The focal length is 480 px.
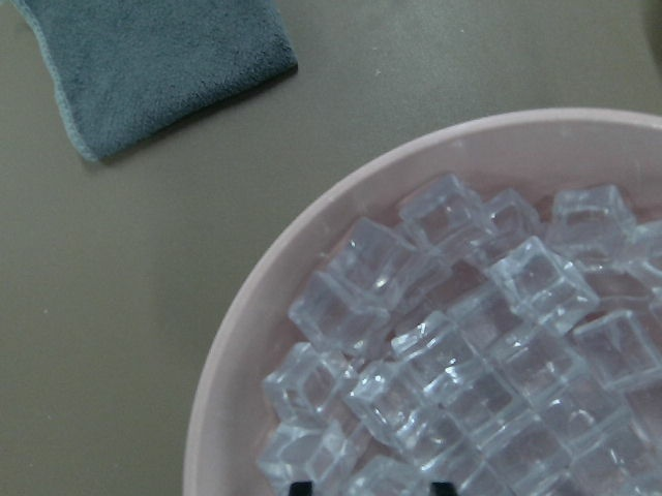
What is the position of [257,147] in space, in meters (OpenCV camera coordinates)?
(-0.039, -0.051, 0.245)

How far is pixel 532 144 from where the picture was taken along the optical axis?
13.9 cm

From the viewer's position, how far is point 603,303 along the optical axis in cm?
16.6

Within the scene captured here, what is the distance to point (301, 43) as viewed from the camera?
250 mm

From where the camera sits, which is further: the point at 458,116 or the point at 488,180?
the point at 458,116

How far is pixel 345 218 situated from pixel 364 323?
0.04 metres

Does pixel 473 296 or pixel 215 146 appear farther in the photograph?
pixel 215 146

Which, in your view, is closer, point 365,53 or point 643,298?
point 643,298

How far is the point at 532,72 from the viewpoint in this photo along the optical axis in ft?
0.76

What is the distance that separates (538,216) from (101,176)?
0.705ft

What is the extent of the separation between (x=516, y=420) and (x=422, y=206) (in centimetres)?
8.1

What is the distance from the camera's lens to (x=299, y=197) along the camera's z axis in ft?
0.78

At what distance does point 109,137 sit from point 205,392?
168 millimetres

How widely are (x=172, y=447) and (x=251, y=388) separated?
0.10 metres

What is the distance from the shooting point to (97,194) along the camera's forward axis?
9.97 inches

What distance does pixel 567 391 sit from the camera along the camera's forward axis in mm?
164

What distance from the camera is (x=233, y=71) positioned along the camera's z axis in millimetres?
241

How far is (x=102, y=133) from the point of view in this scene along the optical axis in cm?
24.4

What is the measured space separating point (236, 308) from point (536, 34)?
0.664ft

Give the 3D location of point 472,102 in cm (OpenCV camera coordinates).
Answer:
(6.8, -7.0, 23.3)

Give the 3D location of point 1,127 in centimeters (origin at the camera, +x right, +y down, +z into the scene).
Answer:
(-18.5, -6.7, 26.6)
